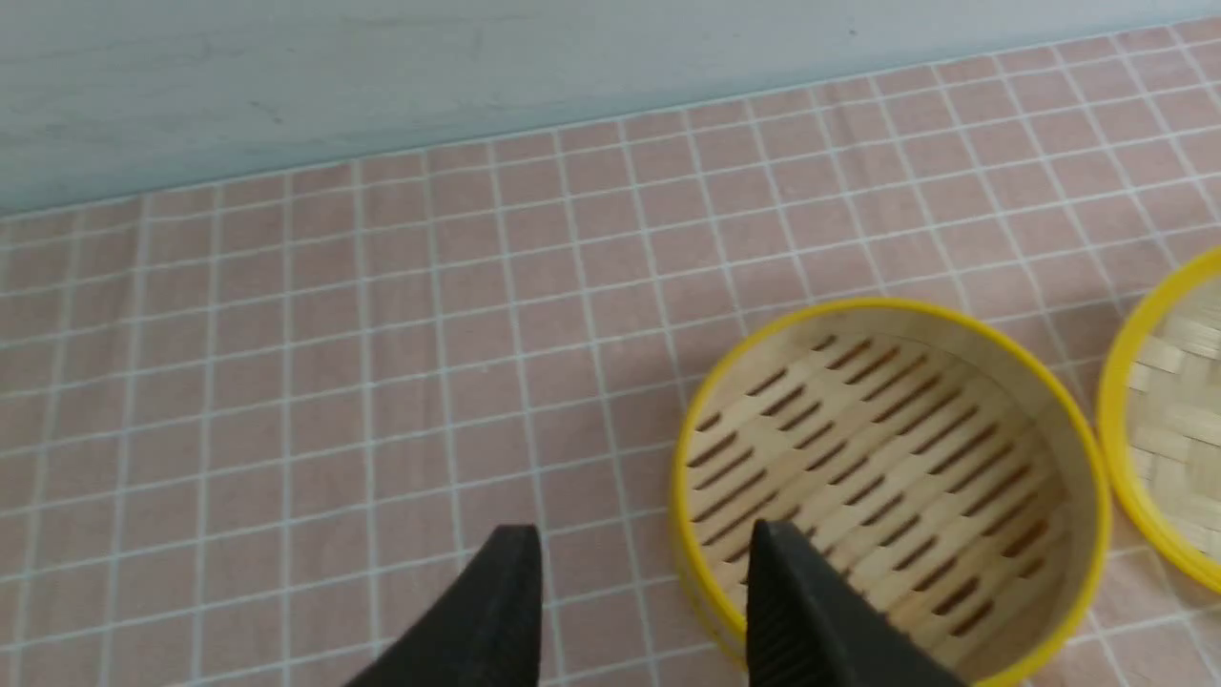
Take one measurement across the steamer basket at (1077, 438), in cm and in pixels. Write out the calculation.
Real size ≈ 22.4 cm
Edge pixels: (673, 466), (1109, 510)
Apparent size = √((1109 - 673)² + (510 - 466)²) = 438 px
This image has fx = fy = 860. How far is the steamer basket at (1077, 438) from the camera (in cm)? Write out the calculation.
Distance from the camera = focal length · real size / apparent size = 860 · 22.4 / 438 = 44.0 cm
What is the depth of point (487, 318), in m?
0.563
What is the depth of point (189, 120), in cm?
58.0
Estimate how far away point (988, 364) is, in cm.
50.2
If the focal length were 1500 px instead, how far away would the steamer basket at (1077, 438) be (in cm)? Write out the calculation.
Distance from the camera = focal length · real size / apparent size = 1500 · 22.4 / 438 = 76.7 cm
